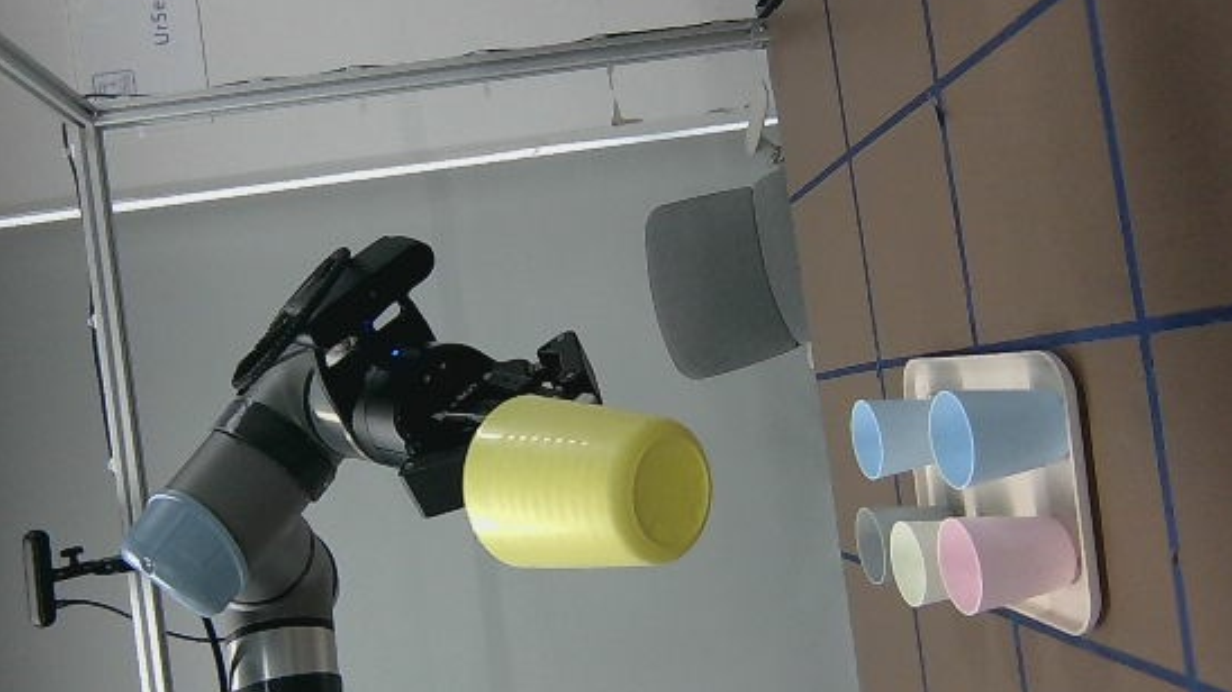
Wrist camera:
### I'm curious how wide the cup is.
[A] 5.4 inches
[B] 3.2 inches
B

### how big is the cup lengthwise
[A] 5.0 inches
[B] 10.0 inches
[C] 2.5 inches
A

